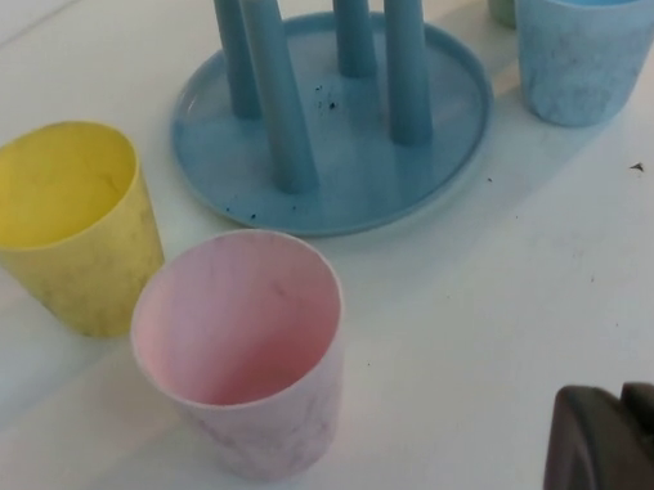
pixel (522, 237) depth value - 15.7 inches
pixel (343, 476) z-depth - 13.1 inches
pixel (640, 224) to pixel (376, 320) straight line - 5.5 inches
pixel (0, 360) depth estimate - 15.5 inches
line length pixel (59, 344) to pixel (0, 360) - 1.2 inches
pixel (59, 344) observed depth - 15.6 inches
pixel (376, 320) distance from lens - 14.9 inches
